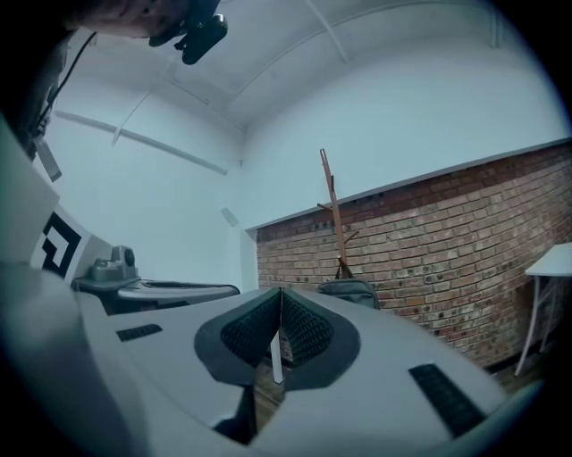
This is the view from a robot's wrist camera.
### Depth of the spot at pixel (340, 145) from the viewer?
0.857 m

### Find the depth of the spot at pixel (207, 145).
1.341 m

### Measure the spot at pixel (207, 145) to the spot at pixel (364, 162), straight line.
1.620 m

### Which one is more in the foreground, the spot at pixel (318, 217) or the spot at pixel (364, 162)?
the spot at pixel (364, 162)

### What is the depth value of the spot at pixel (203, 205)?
1.240 m

